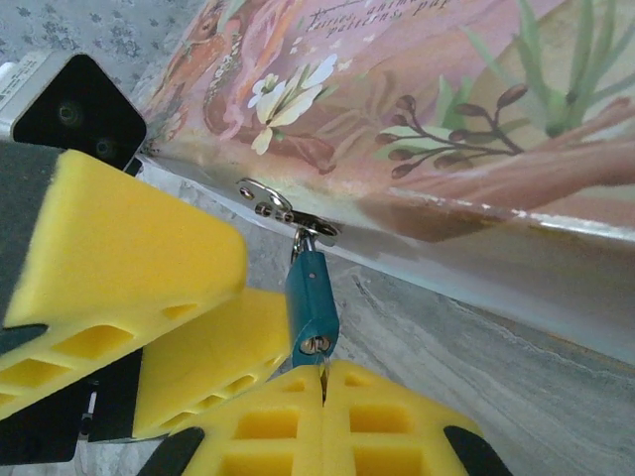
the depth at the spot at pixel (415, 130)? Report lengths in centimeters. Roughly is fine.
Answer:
roughly 7 cm
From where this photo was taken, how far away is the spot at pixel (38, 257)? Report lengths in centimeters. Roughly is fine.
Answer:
roughly 6 cm
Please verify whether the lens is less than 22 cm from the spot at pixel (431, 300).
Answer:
yes
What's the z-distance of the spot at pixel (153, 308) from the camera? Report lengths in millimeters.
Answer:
roughly 69 mm
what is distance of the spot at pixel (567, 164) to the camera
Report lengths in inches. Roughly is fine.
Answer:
roughly 2 in
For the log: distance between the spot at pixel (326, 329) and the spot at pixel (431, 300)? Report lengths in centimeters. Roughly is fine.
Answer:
roughly 7 cm
